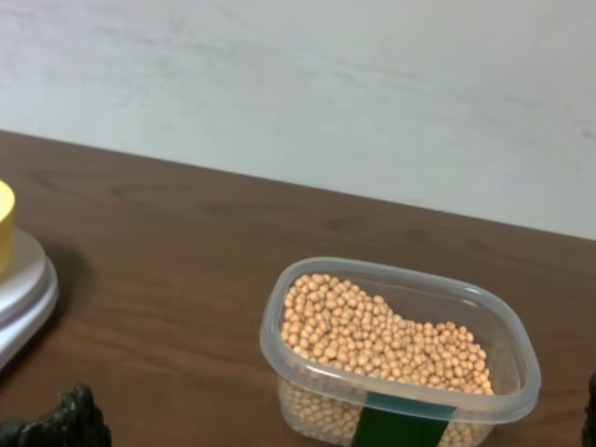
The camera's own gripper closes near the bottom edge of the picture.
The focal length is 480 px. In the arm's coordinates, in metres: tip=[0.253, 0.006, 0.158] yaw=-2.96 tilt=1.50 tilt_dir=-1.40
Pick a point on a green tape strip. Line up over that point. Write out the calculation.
Green tape strip: pixel (396, 437)
Where the gripper would land: below the picture
Gap right in the picture ≈ 0.056 m
Gap up in the picture ≈ 0.121 m
Picture right, in the arm's axes = (cos(yaw), sin(yaw)) = (cos(-2.96), sin(-2.96)) = (-0.984, -0.181)
Picture up, in the arm's axes = (-sin(yaw), cos(yaw)) = (0.181, -0.984)
Move = gap right × picture right + gap up × picture up = 0.056 × (-0.984, -0.181) + 0.121 × (0.181, -0.984) = (-0.033, -0.129) m
Goal = tip + move = (0.253, 0.006) + (-0.033, -0.129) = (0.220, -0.123) m
Distance to move = √((-0.033)² + (-0.129)²) = 0.133 m
Lined up to begin with (within 0.02 m)? 0.133 ≥ 0.02, so no
